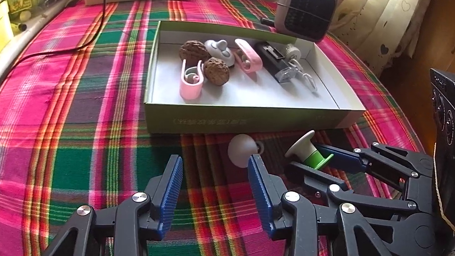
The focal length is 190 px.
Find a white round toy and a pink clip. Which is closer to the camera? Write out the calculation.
White round toy: pixel (243, 146), depth ≈ 13.9 cm
Pink clip: pixel (248, 60), depth ≈ 22.5 cm
Depths: 13.9 < 22.5
Closer: white round toy
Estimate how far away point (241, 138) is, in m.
0.143
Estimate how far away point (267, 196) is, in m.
0.078
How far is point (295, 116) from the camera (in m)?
0.163
